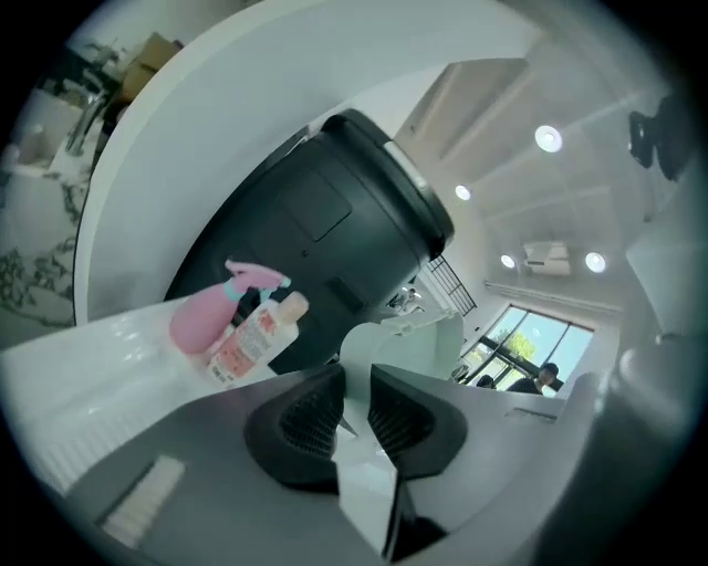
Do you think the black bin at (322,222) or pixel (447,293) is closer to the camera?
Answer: The black bin at (322,222).
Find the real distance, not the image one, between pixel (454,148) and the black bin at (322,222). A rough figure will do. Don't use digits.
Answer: Five hundred seventy-two centimetres.
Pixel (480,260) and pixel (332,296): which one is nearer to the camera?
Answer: Pixel (332,296).
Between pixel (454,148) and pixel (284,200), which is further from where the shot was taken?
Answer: Pixel (454,148).
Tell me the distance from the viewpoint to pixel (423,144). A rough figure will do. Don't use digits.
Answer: Four hundred eleven centimetres.
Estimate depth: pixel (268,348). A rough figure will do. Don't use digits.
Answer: Nineteen centimetres.
